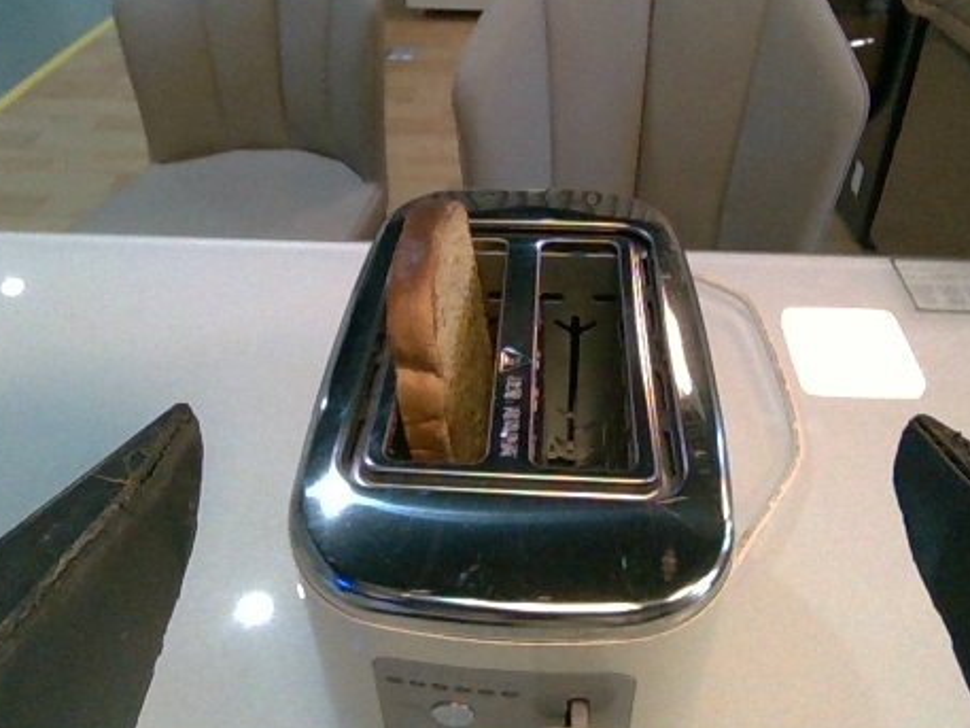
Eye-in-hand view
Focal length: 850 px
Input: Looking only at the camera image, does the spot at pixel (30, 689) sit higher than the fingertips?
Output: no
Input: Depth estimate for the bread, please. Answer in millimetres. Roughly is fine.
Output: 325 mm
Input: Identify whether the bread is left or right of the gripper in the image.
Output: left
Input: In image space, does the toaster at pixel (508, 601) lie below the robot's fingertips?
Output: yes
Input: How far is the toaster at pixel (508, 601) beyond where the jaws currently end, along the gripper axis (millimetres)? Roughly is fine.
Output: 94 mm
